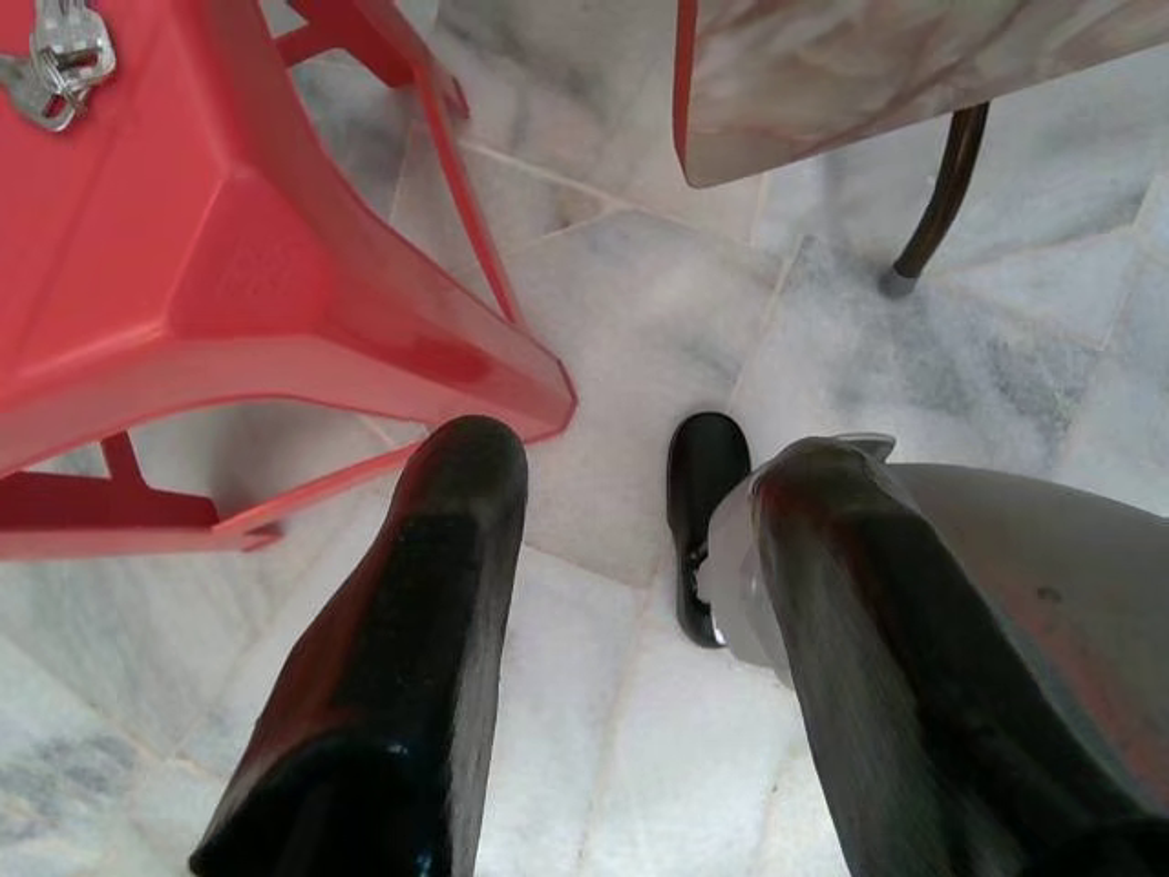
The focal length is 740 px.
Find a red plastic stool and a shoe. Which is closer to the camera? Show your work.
Red plastic stool: pixel (192, 264), depth ≈ 21.3 cm
Shoe: pixel (707, 464), depth ≈ 61.9 cm
Comparison: 21.3 < 61.9
Answer: red plastic stool
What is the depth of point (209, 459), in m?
0.678
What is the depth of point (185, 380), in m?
0.251
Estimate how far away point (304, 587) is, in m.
0.676
